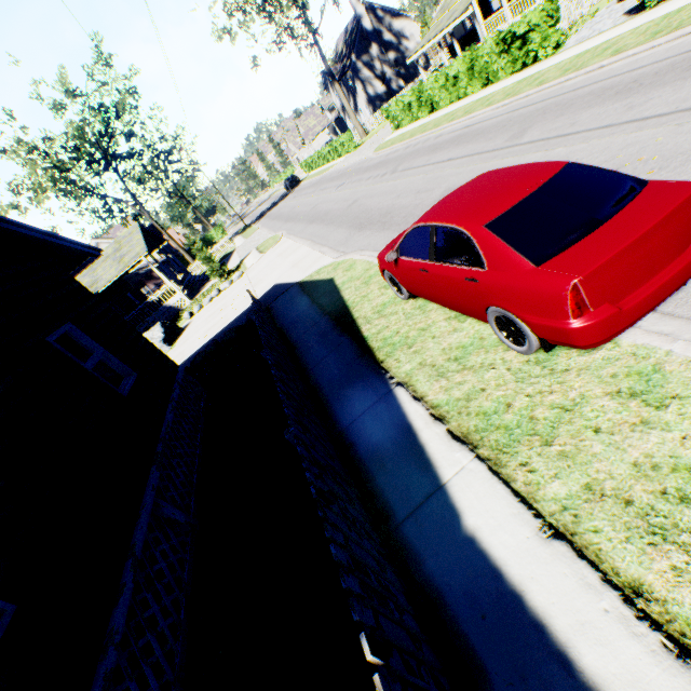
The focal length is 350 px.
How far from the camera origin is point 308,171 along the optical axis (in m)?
53.7

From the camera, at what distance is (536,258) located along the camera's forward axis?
3377mm

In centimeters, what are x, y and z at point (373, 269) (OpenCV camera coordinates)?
(72, -199, 903)

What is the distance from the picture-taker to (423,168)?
1382cm

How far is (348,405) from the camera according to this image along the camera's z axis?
5508 mm

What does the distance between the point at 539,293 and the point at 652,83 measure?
8.20m

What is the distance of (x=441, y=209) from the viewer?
471cm

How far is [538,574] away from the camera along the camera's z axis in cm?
262

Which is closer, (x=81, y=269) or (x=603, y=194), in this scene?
(x=603, y=194)

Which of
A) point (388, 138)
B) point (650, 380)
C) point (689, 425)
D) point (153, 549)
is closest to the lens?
point (689, 425)

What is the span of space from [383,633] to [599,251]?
341 centimetres

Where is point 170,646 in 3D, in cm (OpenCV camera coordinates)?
(-205, 351, 403)

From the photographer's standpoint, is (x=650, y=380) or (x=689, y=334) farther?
(x=689, y=334)

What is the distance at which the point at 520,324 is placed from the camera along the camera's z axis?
12.3 ft

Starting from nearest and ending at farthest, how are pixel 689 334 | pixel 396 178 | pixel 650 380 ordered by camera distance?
pixel 650 380 < pixel 689 334 < pixel 396 178

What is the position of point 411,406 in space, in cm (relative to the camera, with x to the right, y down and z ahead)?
(90, 82, 466)

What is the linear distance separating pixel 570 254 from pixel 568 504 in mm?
2196

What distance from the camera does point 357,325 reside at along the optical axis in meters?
7.27

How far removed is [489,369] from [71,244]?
9407mm

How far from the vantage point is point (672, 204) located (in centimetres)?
303

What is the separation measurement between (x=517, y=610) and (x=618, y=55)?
547 inches

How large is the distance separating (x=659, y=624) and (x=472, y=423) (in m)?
2.03

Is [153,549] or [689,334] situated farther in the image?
[153,549]
